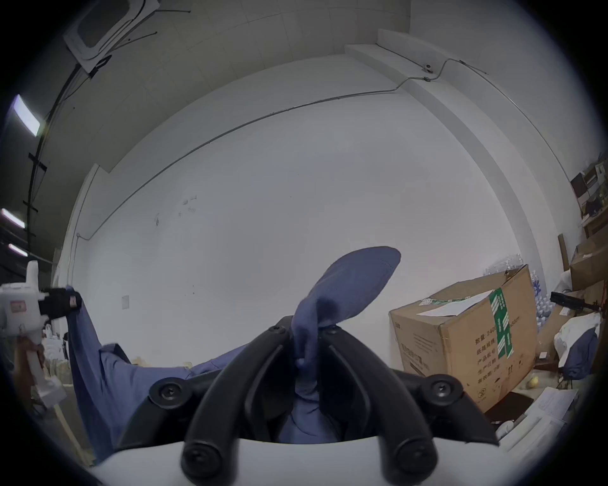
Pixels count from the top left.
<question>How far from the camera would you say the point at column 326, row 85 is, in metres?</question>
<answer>1.792 metres, roughly.</answer>
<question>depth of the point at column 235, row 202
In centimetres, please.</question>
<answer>Somewhere near 144.5 centimetres.</answer>
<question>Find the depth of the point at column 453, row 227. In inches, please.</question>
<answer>About 40.2 inches.</answer>
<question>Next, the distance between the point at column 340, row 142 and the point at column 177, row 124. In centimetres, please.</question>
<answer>Roughly 314.2 centimetres.</answer>
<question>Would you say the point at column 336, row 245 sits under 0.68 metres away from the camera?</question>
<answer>No.</answer>
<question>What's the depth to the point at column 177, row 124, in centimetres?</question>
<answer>The camera is 234.2 centimetres from the point at column 177, row 124.</answer>
